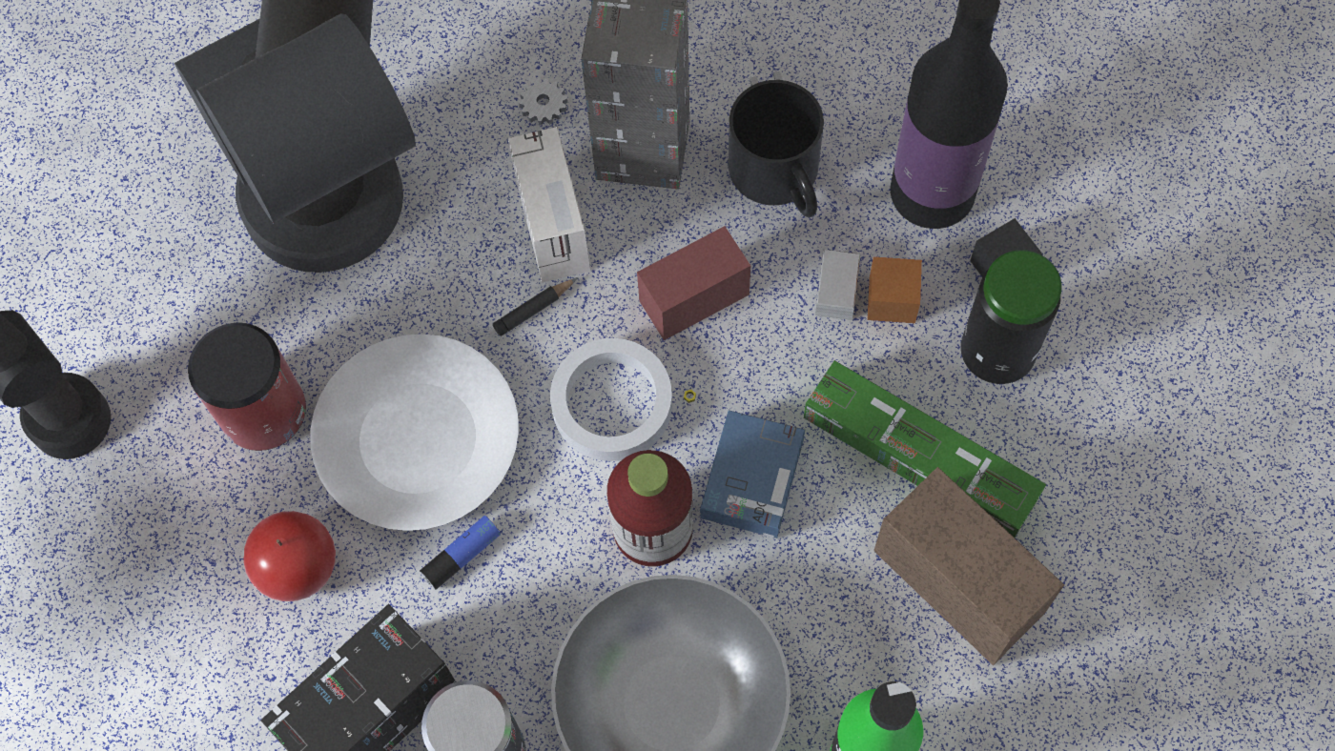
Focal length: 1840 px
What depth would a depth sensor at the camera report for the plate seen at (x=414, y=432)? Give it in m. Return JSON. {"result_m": 1.55}
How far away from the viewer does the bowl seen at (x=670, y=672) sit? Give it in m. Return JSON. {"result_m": 1.47}
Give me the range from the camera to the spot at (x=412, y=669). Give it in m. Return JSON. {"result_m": 1.39}
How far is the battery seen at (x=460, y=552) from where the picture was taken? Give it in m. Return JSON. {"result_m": 1.50}
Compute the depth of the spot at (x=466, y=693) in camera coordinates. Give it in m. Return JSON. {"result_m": 1.35}
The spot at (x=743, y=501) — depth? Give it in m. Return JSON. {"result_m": 1.50}
